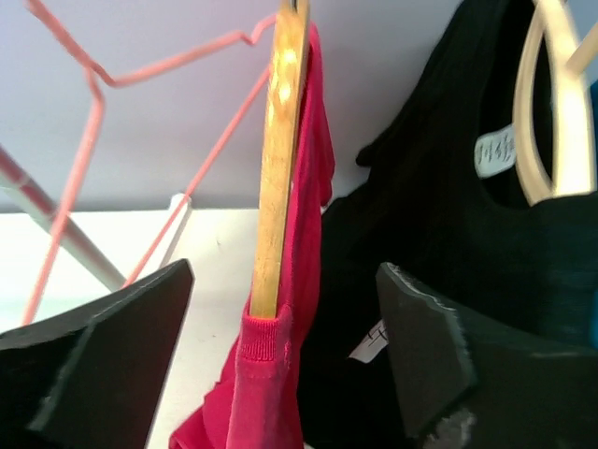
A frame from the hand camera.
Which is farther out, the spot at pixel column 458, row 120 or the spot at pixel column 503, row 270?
spot at pixel column 458, row 120

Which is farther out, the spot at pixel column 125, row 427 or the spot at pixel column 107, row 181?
spot at pixel column 107, row 181

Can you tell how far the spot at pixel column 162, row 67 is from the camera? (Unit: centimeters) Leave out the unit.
41.4

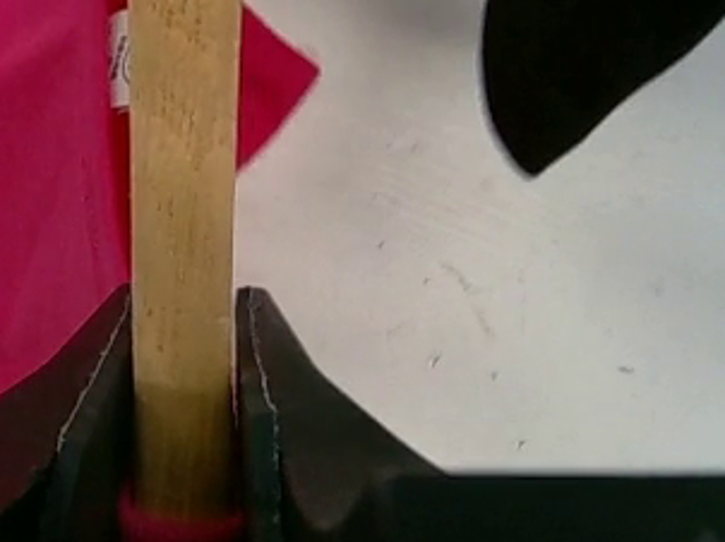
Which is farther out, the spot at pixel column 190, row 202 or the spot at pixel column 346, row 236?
spot at pixel column 346, row 236

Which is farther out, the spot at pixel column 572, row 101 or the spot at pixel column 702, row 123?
spot at pixel column 702, row 123

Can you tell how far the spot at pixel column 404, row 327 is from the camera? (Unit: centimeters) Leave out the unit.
41.1

